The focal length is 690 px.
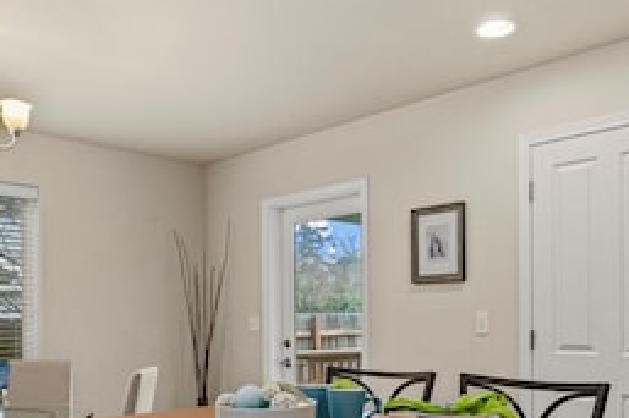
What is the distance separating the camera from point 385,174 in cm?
409

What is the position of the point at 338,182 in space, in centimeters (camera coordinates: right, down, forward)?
(16, -14, 437)

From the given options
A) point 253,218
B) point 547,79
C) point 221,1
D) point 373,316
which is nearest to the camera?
point 221,1

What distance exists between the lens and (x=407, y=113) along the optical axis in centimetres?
402

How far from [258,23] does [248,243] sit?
220cm

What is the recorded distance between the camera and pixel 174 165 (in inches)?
208

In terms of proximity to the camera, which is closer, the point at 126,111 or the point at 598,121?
the point at 598,121

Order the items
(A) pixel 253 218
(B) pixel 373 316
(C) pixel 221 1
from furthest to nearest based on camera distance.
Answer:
(A) pixel 253 218
(B) pixel 373 316
(C) pixel 221 1

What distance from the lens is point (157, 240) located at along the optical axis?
5.05 m

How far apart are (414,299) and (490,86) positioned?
1.18 m

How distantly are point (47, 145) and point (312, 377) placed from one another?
7.56 ft

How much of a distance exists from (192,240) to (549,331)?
2960mm

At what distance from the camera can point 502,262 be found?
3.41 m

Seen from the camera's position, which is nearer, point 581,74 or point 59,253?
point 581,74

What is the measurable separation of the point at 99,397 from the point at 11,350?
64 cm

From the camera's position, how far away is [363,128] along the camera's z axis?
4279 millimetres

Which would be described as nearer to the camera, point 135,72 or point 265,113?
point 135,72

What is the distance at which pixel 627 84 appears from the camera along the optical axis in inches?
121

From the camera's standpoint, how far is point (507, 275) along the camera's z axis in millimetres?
3380

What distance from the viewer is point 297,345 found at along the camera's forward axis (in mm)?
4678

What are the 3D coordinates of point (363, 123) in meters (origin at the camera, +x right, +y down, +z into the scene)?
(0.30, -0.49, 4.28)

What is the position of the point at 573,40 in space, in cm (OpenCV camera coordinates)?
(114, -71, 315)

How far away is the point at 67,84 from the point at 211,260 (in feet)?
6.33
